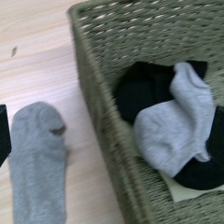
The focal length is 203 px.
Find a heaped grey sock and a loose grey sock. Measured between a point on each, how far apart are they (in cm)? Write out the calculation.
Heaped grey sock: pixel (172, 131), depth ≈ 20.2 cm
Loose grey sock: pixel (38, 163), depth ≈ 21.9 cm
Difference in the image plane ≈ 14.3 cm
Depth difference = 21.9 - 20.2 = 1.7 cm
Total distance = √(difference in the image plane² + depth difference²) = √(14.3² + 1.7²) = 14.4 cm
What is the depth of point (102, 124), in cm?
18.2
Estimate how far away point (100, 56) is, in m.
0.230
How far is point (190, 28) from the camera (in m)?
0.236
